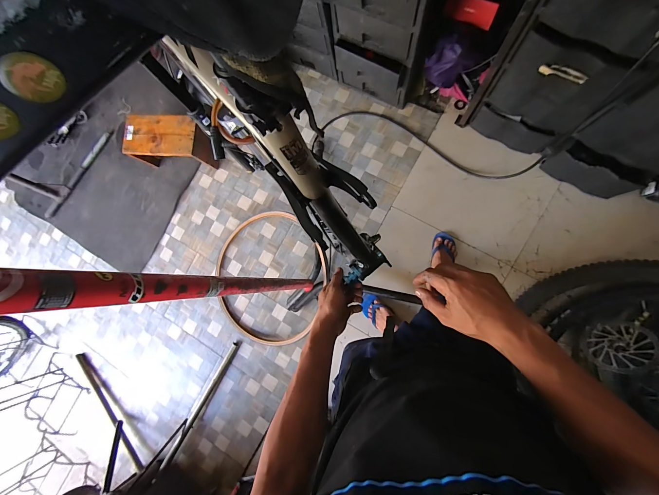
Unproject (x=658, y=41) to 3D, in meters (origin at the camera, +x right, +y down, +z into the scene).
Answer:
(0.674, -0.422, 0.571)

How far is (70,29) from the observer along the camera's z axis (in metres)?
0.12

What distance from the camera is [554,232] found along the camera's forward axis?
48.15 inches

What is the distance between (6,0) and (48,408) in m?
2.14

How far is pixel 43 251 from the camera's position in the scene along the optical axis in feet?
5.33

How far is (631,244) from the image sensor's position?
1.17 metres

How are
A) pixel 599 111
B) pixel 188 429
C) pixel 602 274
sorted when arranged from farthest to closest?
1. pixel 188 429
2. pixel 602 274
3. pixel 599 111

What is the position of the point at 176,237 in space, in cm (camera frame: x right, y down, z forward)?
(-83.3, -5.4, 151.8)

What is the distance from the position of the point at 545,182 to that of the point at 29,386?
8.913 ft

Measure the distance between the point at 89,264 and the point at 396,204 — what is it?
1.73 m

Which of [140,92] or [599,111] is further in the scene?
[140,92]

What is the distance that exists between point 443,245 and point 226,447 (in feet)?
4.72

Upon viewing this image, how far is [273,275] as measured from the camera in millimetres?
1434

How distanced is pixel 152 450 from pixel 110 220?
124.0 cm

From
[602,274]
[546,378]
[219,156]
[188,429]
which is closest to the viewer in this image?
[546,378]

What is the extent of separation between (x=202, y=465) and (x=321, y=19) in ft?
6.83

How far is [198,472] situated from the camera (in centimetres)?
139.2

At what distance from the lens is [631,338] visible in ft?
2.88

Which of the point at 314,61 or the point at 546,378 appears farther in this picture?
the point at 314,61

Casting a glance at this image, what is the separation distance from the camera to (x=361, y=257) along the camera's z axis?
1.762ft

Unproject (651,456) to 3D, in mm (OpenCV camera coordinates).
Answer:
(314, 203, 272)

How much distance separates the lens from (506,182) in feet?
4.07

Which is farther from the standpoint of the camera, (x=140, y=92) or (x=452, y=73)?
(x=140, y=92)
